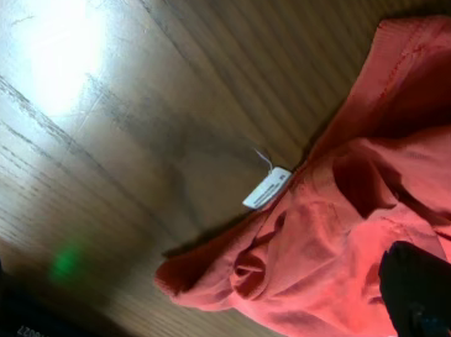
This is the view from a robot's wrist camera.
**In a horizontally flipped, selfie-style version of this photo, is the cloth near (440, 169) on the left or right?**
left

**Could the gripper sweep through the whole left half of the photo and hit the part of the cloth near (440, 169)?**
no

